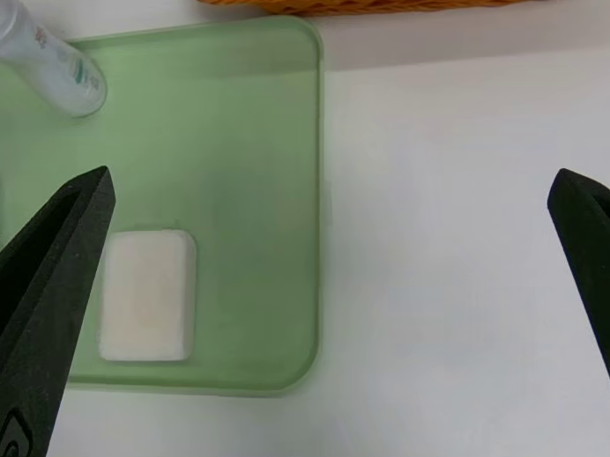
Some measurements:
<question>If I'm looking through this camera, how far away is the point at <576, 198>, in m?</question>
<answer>0.109 m</answer>
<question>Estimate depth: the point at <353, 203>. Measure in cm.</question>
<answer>38.9 cm</answer>
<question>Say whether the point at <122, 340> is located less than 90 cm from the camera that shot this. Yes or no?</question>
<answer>yes</answer>
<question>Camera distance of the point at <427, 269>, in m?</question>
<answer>0.370 m</answer>
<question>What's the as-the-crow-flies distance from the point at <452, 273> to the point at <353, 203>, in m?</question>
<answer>0.078 m</answer>
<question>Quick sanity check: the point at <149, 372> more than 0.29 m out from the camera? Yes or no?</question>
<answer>yes</answer>
